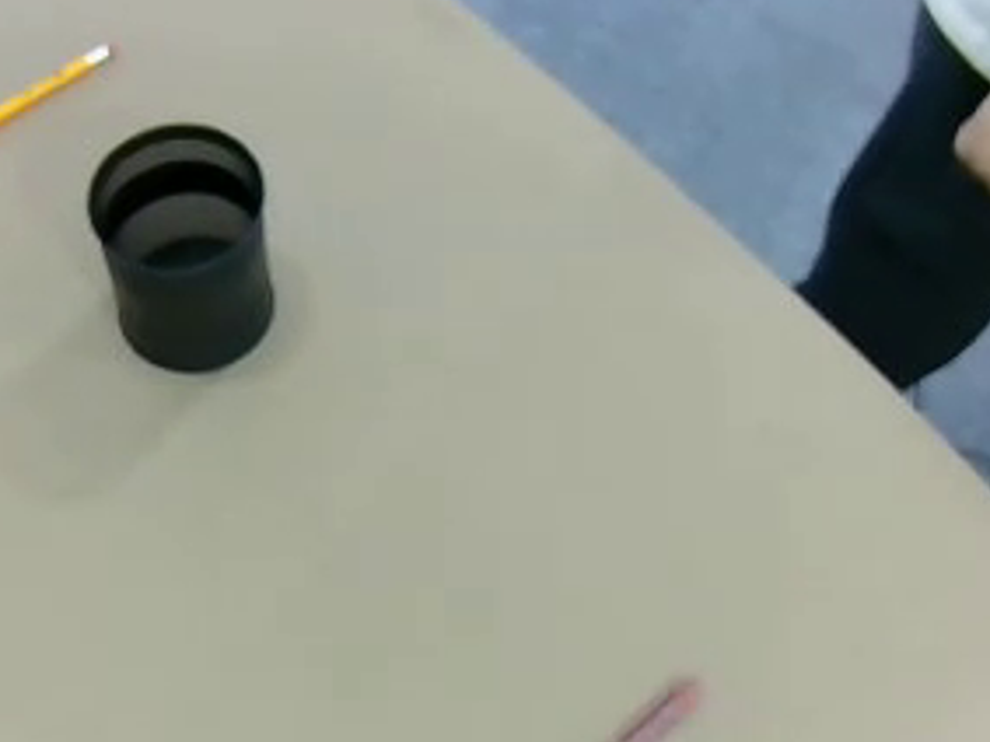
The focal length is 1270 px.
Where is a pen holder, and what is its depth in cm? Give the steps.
Pixel: (180, 187)
Endpoints: (171, 126), (189, 371)
Size in the image = sqrt((189 - 171)**2 + (371 - 126)**2) = 246 px
Real size ~ 12.1 cm
Distance = focal length * real size / size in the image = 1270 * 12.1 / 246 = 62.5 cm
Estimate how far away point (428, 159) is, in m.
0.689
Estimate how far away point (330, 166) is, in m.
0.687
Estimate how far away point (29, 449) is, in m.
0.628
